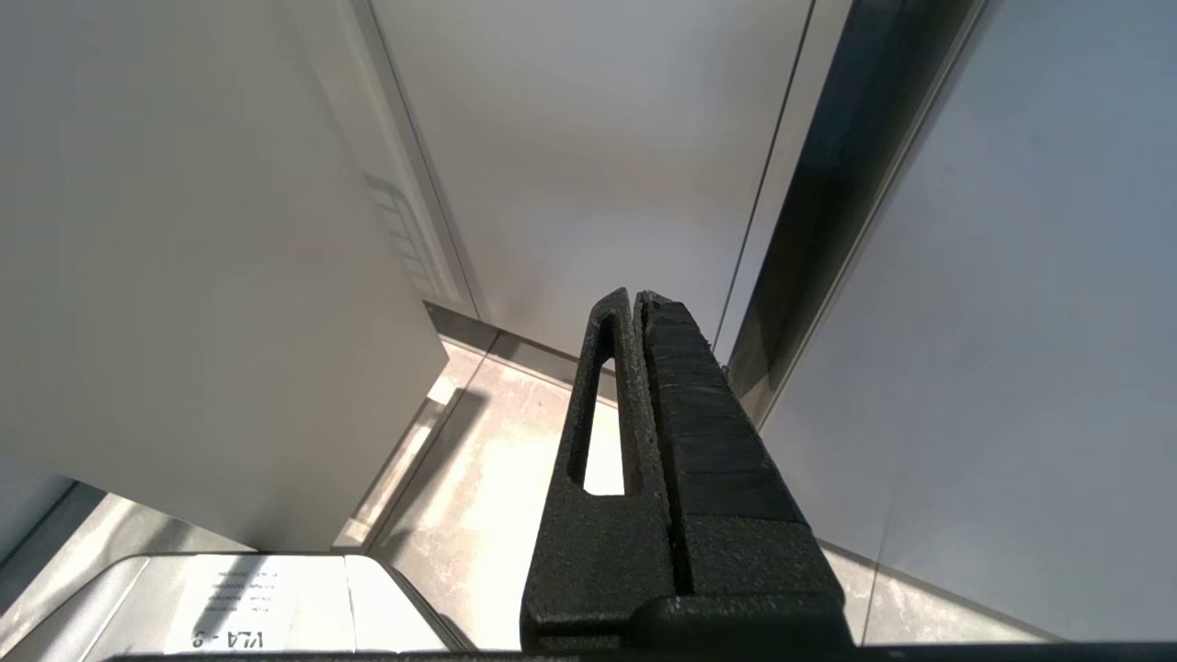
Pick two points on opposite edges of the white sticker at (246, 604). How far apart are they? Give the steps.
True size ≈ 10.6 cm
Edge pixels: (178, 604), (295, 604)
Size in the image = 295 − 178 = 117 px
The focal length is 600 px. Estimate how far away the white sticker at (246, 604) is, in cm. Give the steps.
Distance = focal length × true size ÷ size in the image = 600 × 10.6 ÷ 117 = 54.4 cm
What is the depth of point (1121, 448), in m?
0.351
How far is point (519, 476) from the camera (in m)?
0.825
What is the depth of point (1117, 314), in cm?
28.0
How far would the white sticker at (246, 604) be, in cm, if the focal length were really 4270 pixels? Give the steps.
Distance = focal length × true size ÷ size in the image = 4270 × 10.6 ÷ 117 = 386.9 cm
